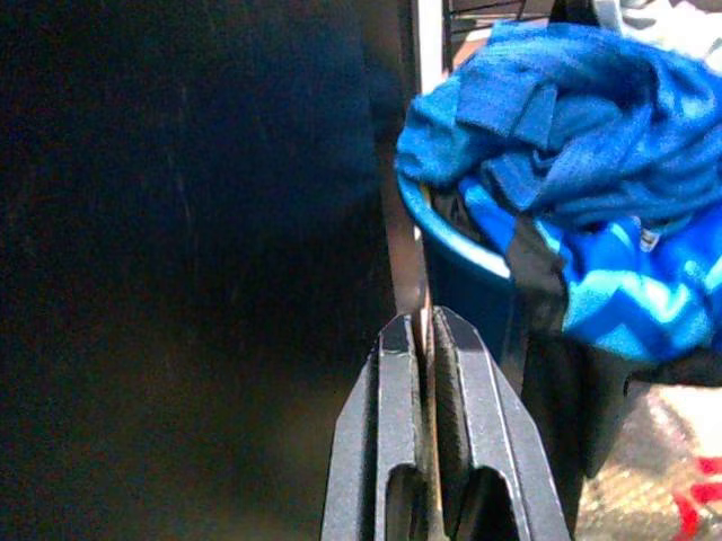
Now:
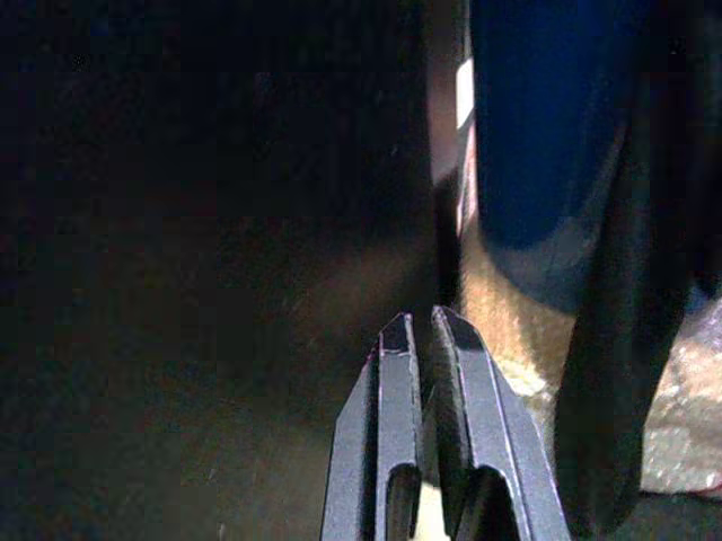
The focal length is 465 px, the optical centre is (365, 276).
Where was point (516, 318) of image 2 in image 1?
hidden
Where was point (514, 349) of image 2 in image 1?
hidden
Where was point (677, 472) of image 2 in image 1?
out of view
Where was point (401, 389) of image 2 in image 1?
on the gripper
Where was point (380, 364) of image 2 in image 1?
on the gripper
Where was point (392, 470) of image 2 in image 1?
on the gripper
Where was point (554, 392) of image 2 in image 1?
hidden
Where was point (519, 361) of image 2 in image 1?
hidden
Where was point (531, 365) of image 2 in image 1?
hidden
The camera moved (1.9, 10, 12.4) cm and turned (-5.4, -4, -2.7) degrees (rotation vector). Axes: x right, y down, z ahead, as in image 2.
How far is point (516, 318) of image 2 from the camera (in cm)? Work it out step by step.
Match in image 1: hidden, so can't triangulate
Depth by eye ~ 42.1 cm
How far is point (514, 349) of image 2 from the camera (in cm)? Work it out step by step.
Match in image 1: hidden, so can't triangulate
Depth by eye ~ 40.0 cm
